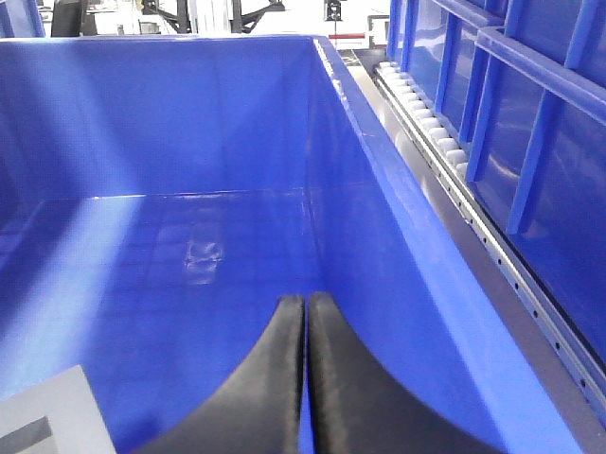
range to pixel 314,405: 88 millimeters
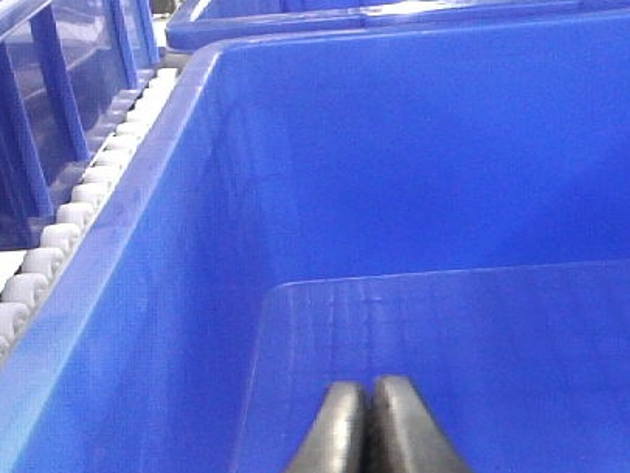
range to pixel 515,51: 417 millimeters
